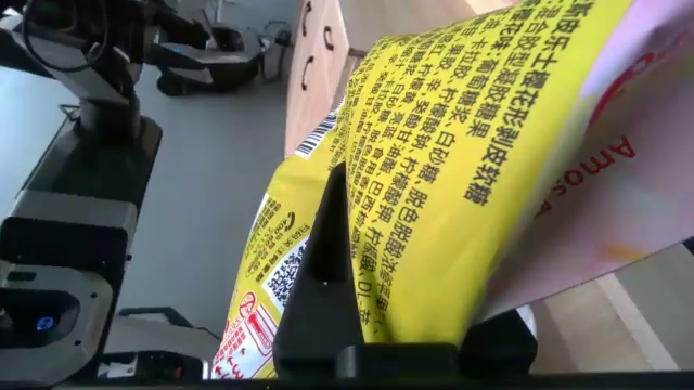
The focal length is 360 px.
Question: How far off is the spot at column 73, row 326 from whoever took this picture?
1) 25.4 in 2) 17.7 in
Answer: 2)

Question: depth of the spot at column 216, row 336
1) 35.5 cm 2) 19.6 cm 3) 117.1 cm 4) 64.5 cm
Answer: 3)

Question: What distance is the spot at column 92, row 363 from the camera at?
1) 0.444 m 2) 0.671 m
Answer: 1)

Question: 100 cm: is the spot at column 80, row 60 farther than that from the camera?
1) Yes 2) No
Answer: 2)

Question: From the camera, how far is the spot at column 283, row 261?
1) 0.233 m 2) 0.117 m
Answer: 2)

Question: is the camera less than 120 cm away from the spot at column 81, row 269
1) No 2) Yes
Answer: 2)

